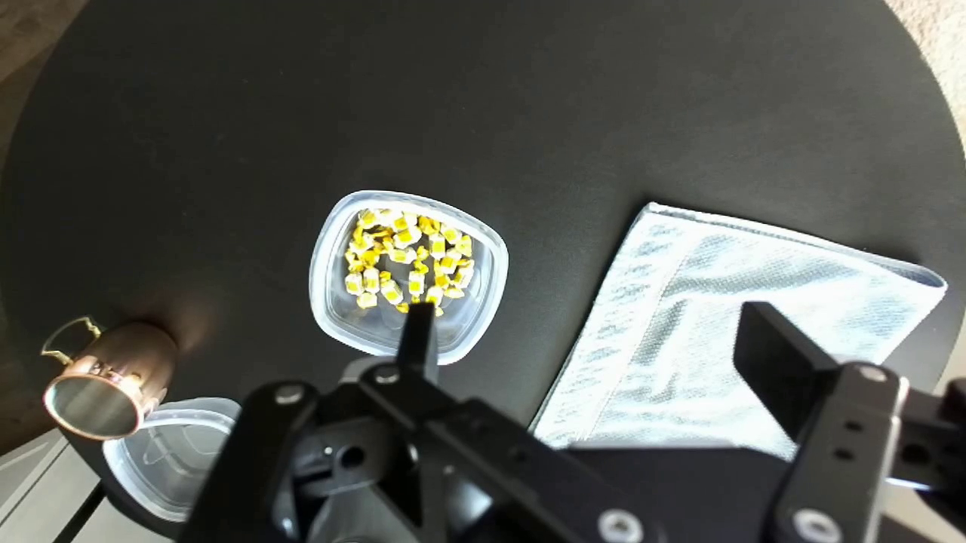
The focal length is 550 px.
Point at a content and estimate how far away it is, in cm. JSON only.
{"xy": [407, 236], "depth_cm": 52.8}
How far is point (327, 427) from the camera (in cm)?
10.9
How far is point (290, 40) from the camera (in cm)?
45.6
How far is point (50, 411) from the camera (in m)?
0.526
